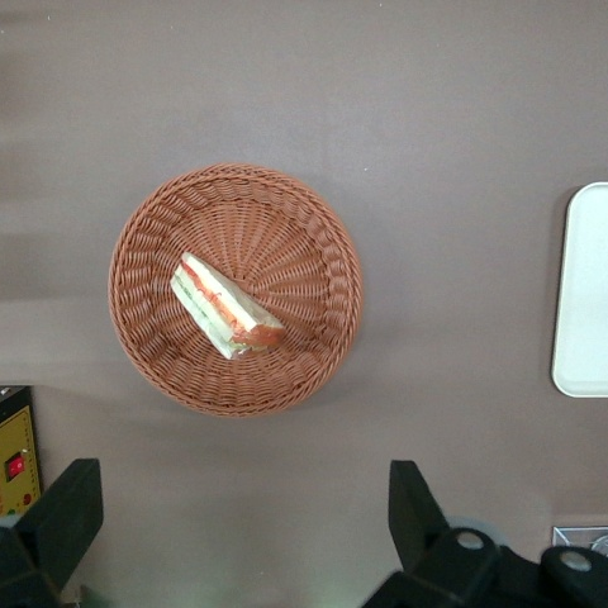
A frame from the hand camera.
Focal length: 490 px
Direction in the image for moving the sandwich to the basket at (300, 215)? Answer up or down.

up

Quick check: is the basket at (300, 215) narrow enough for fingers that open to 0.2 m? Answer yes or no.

no

